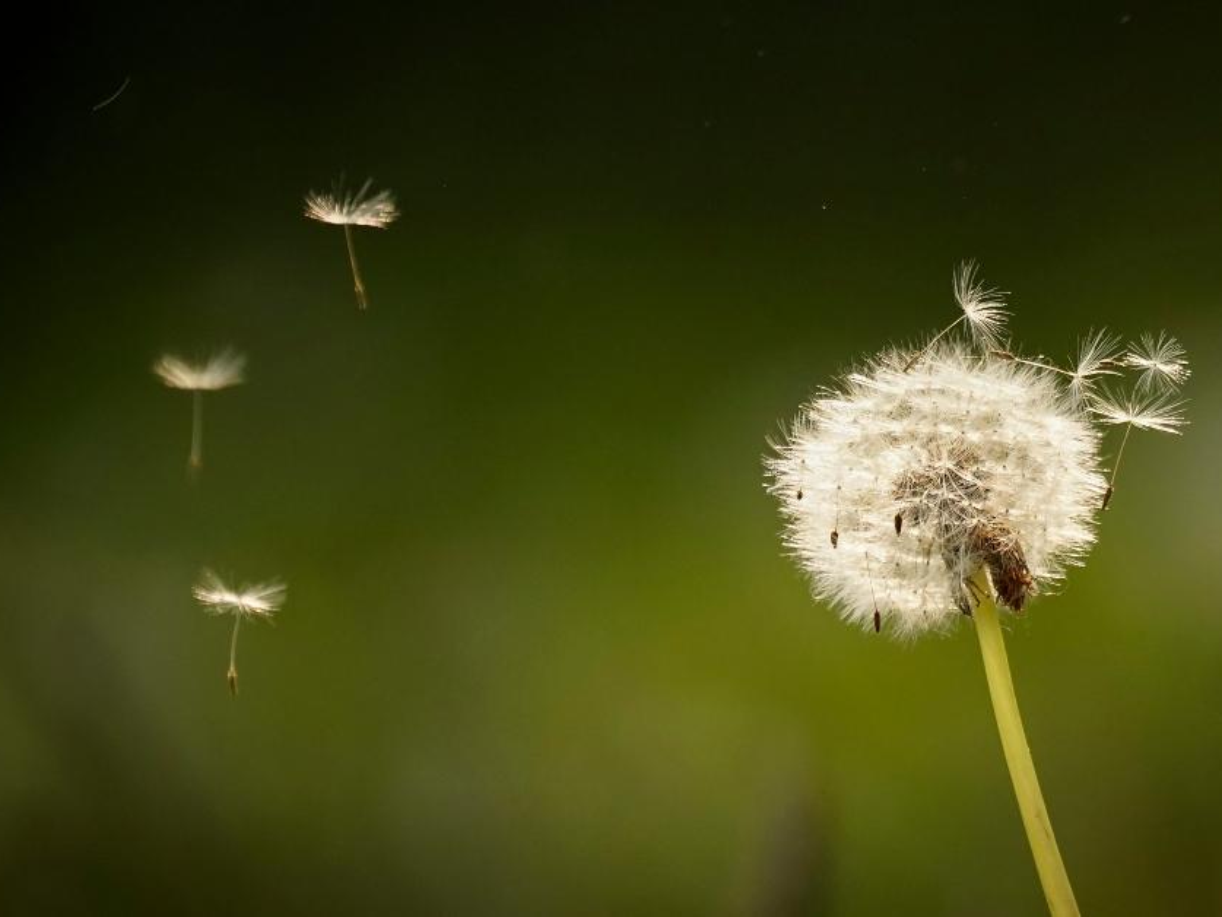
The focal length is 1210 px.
**What is the true 3D distance from the floating dandelion seed at (354, 216) to the white pappus at (958, 470)? Report lengths in cm. Roughly is fine. Use a full sentence.**
Measured in 3D, the distance from the floating dandelion seed at (354, 216) to the white pappus at (958, 470) is 8 cm.

**Work out how far the white pappus at (958, 470) is from the camera's viewpoint. Report lengths in cm. Roughly is fine. Use a full sentence.**
As far as I can tell, the white pappus at (958, 470) is 12 cm from the camera.

**The point at (359, 24) is how far from the camera? Report lengths in cm. Roughly is fine. Use a full sentence.**
The camera is separated from the point at (359, 24) by 15 cm.

**Checking: how far is the floating dandelion seed at (354, 216) from my camera right now? Report lengths in cm. Roughly is fine. Use a full sentence.**
Looking through the camera, the floating dandelion seed at (354, 216) is about 14 cm away.

**From where this photo was taken, how far away is the point at (691, 310)? Report lengths in cm. Roughly is fine. Use a full sentence.**
The point at (691, 310) appears at a camera distance of 14 cm.

